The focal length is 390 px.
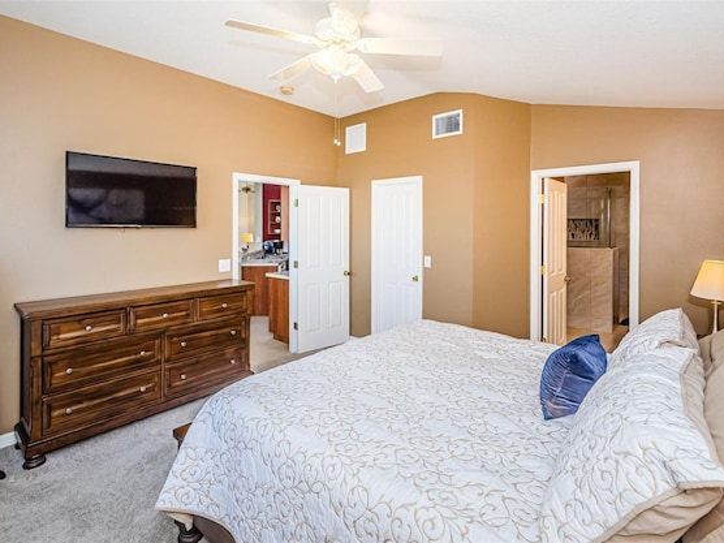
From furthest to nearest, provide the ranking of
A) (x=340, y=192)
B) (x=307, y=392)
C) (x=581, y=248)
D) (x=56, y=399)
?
1. (x=581, y=248)
2. (x=340, y=192)
3. (x=56, y=399)
4. (x=307, y=392)

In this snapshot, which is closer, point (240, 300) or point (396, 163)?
point (240, 300)

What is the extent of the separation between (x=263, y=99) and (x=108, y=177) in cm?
189

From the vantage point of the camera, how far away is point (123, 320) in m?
2.91

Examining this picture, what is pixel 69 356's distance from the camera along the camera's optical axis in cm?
267

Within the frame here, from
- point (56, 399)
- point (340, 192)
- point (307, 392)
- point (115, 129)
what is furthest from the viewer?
point (340, 192)

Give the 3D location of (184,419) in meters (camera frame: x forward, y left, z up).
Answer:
(3.11, 1.40, -1.17)

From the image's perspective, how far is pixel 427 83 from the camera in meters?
3.96

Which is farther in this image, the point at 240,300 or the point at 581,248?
the point at 581,248

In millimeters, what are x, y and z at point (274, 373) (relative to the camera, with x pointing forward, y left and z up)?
(2070, 460, -532)

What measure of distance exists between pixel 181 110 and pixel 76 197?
1.26 meters

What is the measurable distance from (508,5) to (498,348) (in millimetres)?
1959

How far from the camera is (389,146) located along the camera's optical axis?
4716 mm

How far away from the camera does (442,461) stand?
4.14 feet

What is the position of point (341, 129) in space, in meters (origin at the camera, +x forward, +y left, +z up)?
(5.20, 0.26, 1.87)

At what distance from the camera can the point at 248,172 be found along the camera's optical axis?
4270 mm

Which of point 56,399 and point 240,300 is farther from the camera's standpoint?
point 240,300

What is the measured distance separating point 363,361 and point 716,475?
1.63 meters

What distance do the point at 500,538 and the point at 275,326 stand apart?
469 centimetres

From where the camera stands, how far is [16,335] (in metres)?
2.85

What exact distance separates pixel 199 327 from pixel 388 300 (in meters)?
2.25

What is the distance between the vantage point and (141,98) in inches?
136

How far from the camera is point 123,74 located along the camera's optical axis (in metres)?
3.33
